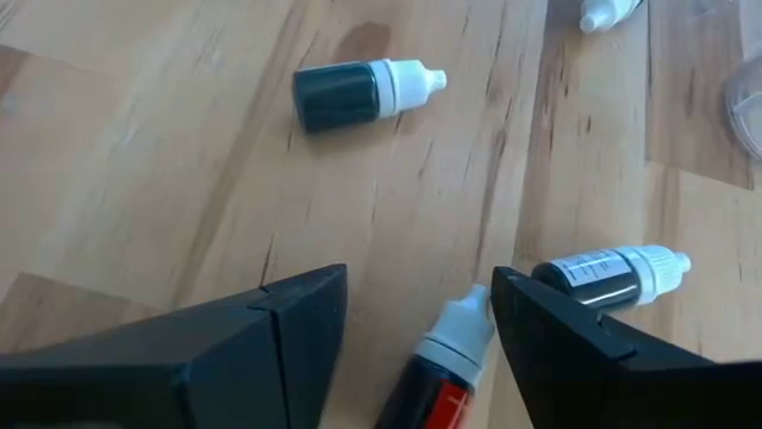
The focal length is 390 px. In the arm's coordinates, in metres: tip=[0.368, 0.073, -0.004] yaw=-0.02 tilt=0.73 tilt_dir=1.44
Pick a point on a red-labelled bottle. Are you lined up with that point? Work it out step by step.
Red-labelled bottle: at (450, 356)
Where the gripper would land if it went straight down: (421, 285)
Offset right in the image ≈ 0.004 m
Offset up in the image ≈ -0.020 m
Image right, in the arm's axes = (cos(yaw), sin(yaw)) = (cos(-0.02), sin(-0.02)) = (1.000, -0.020)
Image up, in the arm's axes = (-sin(yaw), cos(yaw)) = (0.020, 1.000)
Move = offset right × image right + offset up × image up = 0.004 × (1.000, -0.020) + (-0.020) × (0.020, 1.000) = (0.004, -0.020) m
Target = tip + move = (0.368, 0.073) + (0.004, -0.020) = (0.372, 0.053) m
Distance to move = √(0.004² + (-0.020)²) = 0.02040 m
Lined up (within 0.02 m)? 0.02040 ≥ 0.02, so no
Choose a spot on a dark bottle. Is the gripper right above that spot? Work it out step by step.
Dark bottle: at (601, 277)
Where the gripper would land if it went straight down: (421, 285)
Offset right in the image ≈ 0.046 m
Offset up in the image ≈ 0.001 m
Image right, in the arm's axes = (cos(yaw), sin(yaw)) = (cos(-0.02), sin(-0.02)) = (1.000, -0.020)
Image up, in the arm's axes = (-sin(yaw), cos(yaw)) = (0.020, 1.000)
Move = offset right × image right + offset up × image up = 0.046 × (1.000, -0.020) + 0.001 × (0.020, 1.000) = (0.046, 0.000) m
Target = tip + move = (0.368, 0.073) + (0.046, 0.000) = (0.414, 0.073) m
Distance to move = √(0.046² + 0.000²) = 0.046 m
Lined up (within 0.02 m)? 0.046 ≥ 0.02, so no
